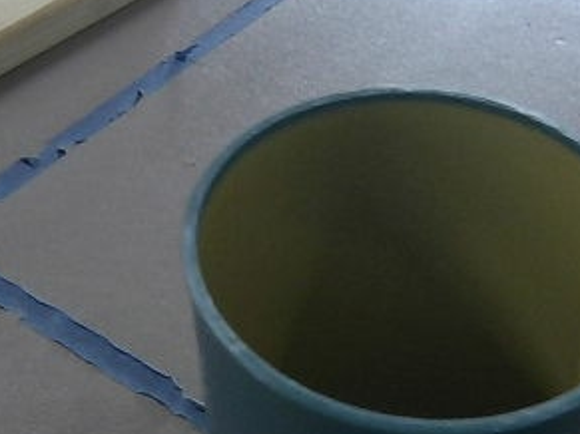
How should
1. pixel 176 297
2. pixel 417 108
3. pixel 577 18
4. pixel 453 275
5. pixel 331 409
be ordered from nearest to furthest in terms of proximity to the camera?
1. pixel 331 409
2. pixel 417 108
3. pixel 453 275
4. pixel 176 297
5. pixel 577 18

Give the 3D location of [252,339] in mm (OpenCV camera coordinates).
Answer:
(-8, 27, 202)

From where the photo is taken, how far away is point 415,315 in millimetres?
218

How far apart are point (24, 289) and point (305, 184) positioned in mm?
120

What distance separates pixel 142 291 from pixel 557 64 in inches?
7.66

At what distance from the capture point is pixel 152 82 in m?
0.35

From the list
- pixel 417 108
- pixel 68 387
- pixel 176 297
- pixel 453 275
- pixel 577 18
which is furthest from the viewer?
pixel 577 18

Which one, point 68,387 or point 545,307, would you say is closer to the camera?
point 545,307

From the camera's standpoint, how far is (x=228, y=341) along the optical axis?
0.14 meters

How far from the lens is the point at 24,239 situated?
0.29m

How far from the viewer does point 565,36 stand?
384 mm

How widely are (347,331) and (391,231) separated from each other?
1.21 inches

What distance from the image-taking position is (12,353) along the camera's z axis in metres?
0.26

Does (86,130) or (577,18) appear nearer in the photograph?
(86,130)

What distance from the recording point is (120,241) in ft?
0.95

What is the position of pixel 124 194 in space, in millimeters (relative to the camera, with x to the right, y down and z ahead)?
(-54, -7, 307)

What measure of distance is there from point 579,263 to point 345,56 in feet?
0.67

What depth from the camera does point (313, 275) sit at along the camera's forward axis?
0.676 feet

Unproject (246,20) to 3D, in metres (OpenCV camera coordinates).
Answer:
(-0.017, -0.079, 0.386)

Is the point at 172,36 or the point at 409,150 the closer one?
the point at 409,150

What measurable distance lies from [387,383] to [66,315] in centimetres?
9.6

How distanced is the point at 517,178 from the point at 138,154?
0.17 m

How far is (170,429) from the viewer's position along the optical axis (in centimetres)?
23.9
